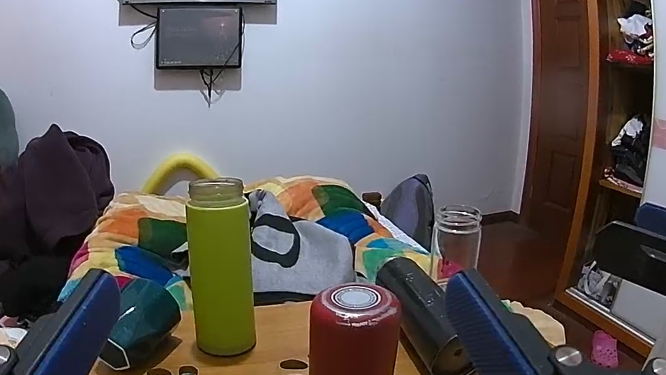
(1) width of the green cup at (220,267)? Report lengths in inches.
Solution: 2.4
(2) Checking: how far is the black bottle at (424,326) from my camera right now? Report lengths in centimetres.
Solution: 33.6
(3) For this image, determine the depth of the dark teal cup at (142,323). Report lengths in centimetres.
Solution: 34.2
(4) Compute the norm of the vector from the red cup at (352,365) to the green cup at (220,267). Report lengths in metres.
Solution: 0.177
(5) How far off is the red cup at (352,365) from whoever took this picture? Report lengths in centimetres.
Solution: 22.0
